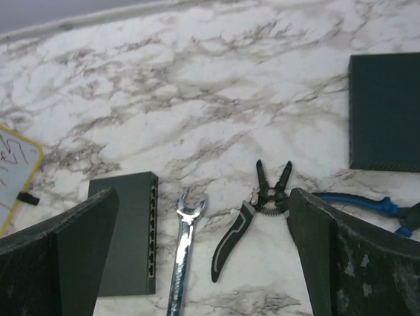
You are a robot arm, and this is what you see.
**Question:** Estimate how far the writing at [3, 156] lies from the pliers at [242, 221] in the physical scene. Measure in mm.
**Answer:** 367mm.

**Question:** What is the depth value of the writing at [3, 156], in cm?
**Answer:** 43.5cm.

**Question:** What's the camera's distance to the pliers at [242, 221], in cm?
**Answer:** 36.1cm.

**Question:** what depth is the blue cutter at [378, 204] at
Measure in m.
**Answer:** 0.318m.

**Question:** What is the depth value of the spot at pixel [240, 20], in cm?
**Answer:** 50.8cm.

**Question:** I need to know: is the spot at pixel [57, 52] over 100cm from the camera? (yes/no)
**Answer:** No.

